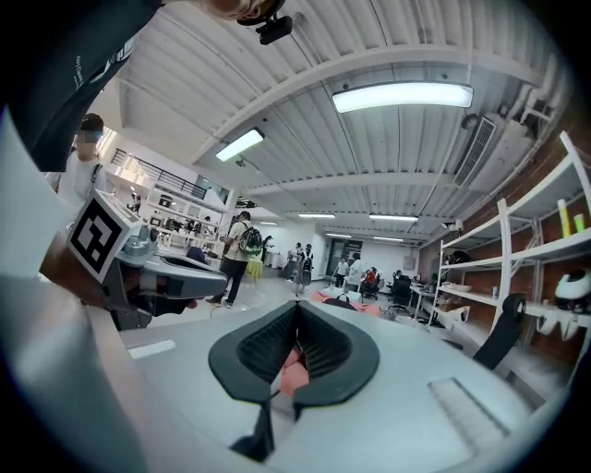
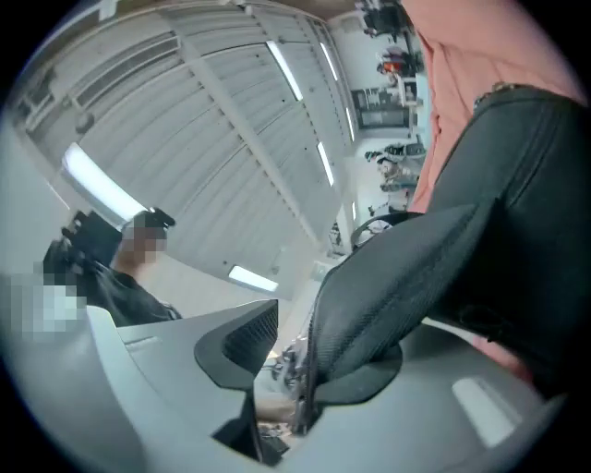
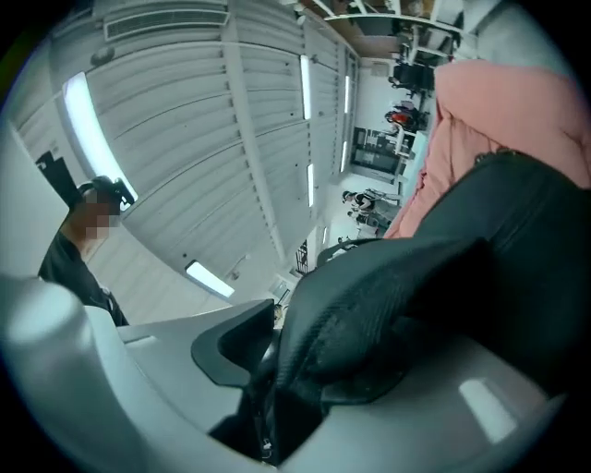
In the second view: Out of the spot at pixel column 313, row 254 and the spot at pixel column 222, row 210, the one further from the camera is the spot at pixel column 313, row 254.
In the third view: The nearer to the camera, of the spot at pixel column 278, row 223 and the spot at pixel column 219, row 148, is the spot at pixel column 219, row 148.
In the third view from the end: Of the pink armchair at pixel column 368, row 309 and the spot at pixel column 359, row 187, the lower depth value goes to the pink armchair at pixel column 368, row 309.
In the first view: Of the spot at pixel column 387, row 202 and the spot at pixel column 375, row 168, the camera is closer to the spot at pixel column 375, row 168.
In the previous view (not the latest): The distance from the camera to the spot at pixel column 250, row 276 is 2.06 metres.
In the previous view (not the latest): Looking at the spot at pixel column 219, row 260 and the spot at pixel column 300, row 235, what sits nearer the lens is the spot at pixel column 219, row 260.
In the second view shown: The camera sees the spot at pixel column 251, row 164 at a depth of 2.08 metres.
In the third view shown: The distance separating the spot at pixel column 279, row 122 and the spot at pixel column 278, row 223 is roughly 2.29 metres.
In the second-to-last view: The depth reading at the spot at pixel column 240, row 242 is 2.24 metres.
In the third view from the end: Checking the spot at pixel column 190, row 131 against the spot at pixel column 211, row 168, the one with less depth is the spot at pixel column 190, row 131.
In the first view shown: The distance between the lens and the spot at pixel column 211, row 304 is 2.05 metres.
